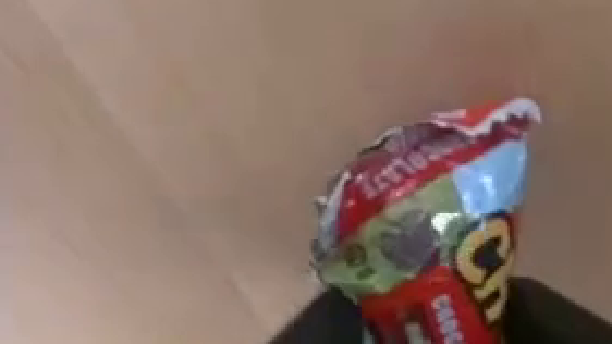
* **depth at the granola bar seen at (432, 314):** 91 millimetres
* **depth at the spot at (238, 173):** 108 millimetres
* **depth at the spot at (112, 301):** 117 millimetres
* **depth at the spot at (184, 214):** 110 millimetres
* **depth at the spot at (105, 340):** 121 millimetres
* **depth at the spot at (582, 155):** 109 millimetres
